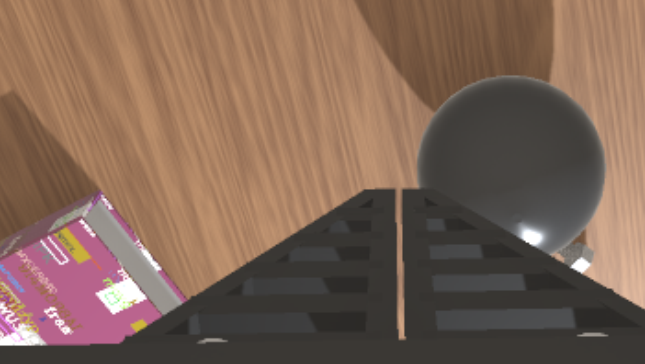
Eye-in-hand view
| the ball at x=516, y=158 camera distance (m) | 0.23 |
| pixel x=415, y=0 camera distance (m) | 0.26 |
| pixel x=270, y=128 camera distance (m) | 0.29 |
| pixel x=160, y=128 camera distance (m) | 0.30 |
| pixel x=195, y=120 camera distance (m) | 0.30 |
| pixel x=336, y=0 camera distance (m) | 0.27 |
